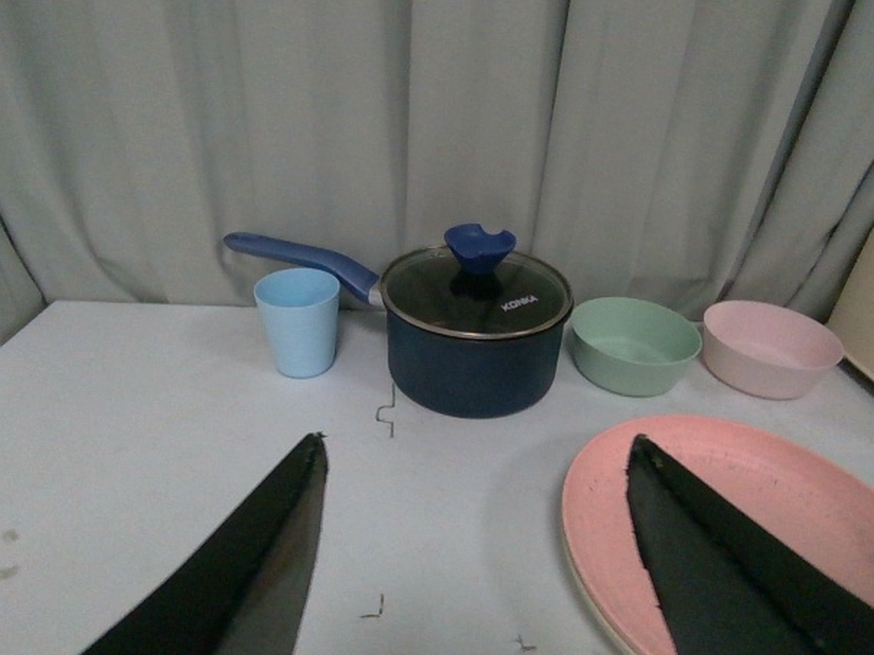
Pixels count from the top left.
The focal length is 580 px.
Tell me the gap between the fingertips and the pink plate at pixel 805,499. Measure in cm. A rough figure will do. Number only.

43

